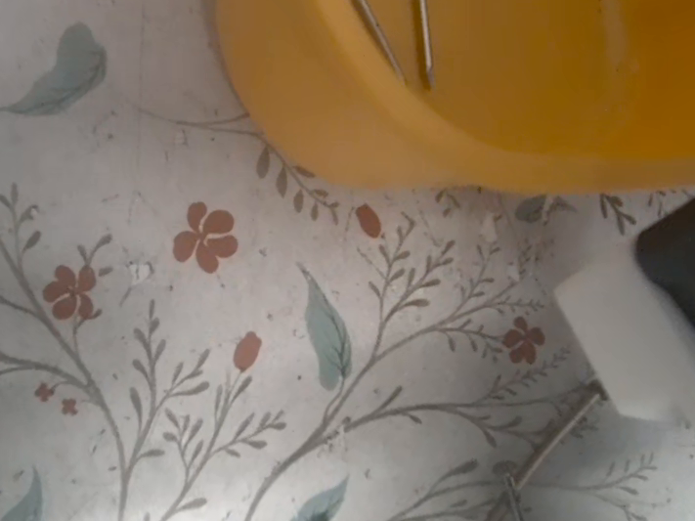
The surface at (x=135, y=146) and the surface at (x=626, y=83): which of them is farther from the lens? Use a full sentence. Out of the surface at (x=135, y=146) and the surface at (x=626, y=83), the one further from the camera is the surface at (x=626, y=83).
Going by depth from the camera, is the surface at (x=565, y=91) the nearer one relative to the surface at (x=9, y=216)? no
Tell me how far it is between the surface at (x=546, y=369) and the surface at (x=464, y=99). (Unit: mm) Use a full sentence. distance from the surface at (x=546, y=369) to the surface at (x=464, y=99) is roughly 81 mm
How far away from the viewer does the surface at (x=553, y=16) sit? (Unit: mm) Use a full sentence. Along the camera's viewing axis, the surface at (x=553, y=16) is 224 mm out.
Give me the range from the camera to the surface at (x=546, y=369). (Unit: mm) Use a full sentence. The distance from the camera to the surface at (x=546, y=369) is 218 mm.
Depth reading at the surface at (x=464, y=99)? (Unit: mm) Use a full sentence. The surface at (x=464, y=99) has a depth from the camera of 204 mm.
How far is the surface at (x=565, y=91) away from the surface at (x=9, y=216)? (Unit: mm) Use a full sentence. The real-world distance between the surface at (x=565, y=91) and the surface at (x=9, y=216) is approximately 169 mm.
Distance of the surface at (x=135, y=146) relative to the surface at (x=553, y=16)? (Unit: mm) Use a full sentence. Measured point to point, the surface at (x=553, y=16) and the surface at (x=135, y=146) are 138 mm apart.
